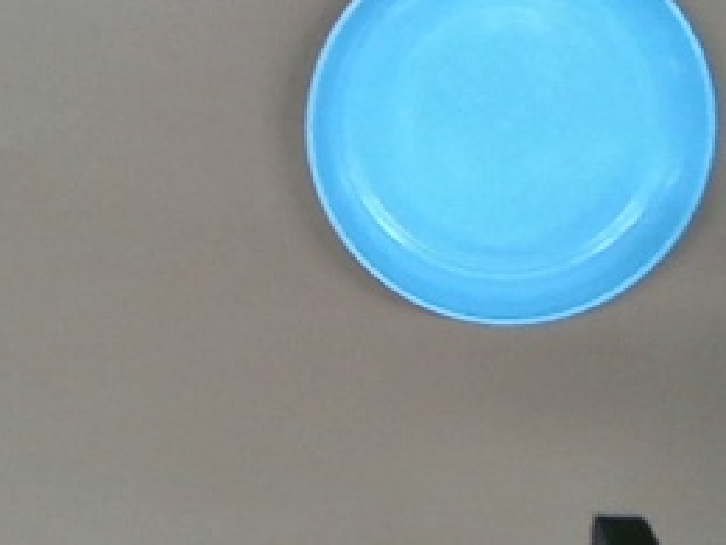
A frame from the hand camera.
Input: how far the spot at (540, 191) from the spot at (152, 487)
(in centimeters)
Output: 27.3 centimeters
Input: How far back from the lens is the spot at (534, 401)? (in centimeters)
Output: 59.0 centimeters
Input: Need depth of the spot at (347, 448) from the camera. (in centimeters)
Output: 60.5 centimeters
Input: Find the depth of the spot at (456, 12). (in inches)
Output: 20.5 inches
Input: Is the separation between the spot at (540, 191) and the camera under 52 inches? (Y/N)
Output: Y
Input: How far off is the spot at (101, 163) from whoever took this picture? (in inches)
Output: 22.3 inches
